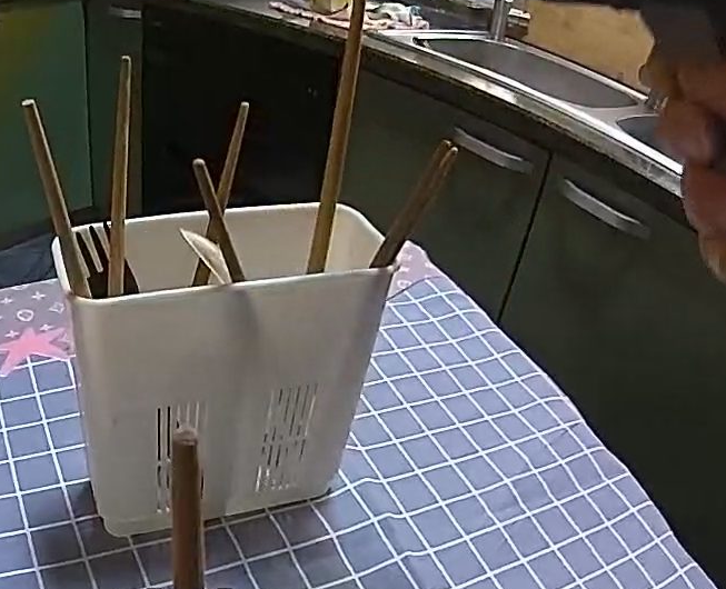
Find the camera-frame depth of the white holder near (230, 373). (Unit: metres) 0.290 metres
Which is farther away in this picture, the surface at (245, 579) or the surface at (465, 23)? The surface at (465, 23)
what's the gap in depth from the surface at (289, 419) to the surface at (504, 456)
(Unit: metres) 0.120 metres
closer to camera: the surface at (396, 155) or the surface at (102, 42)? The surface at (396, 155)
